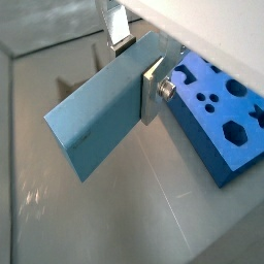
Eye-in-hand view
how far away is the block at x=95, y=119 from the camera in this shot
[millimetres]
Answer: Maybe 99 mm.
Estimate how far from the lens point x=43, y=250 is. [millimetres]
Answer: Point x=43, y=250 sits about 248 mm away.
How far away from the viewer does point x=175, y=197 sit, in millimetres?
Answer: About 283 mm.
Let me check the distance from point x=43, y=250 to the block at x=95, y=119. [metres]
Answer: About 0.235 m, straight-line.
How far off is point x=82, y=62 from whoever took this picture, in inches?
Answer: I'd estimate 18.7 in.
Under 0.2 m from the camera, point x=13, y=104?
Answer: no
